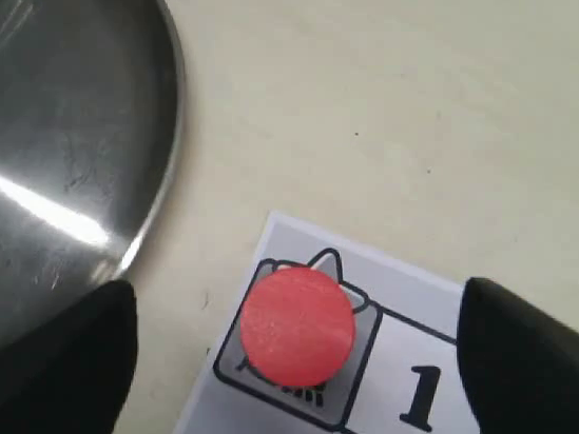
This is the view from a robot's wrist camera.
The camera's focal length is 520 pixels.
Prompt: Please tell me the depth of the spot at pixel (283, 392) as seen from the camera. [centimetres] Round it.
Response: 20 centimetres

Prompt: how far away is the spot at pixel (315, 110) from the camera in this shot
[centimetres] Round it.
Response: 24 centimetres

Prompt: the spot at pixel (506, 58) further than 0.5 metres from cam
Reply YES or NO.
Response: NO

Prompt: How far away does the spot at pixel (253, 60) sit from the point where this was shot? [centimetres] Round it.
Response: 24 centimetres

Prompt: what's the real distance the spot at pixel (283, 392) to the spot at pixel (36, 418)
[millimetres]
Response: 131 millimetres

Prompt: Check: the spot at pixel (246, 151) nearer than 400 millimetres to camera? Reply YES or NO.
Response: YES

